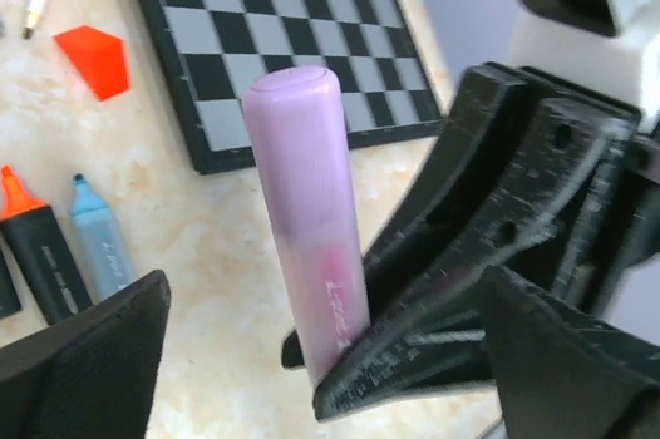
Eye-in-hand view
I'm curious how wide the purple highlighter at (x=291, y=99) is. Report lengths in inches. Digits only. 0.9
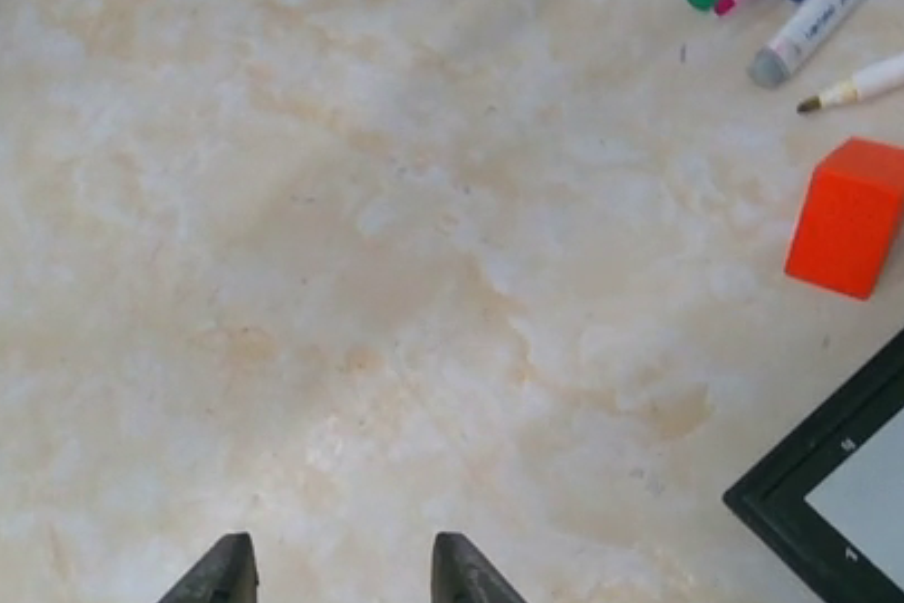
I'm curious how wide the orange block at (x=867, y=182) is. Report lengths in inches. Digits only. 1.0
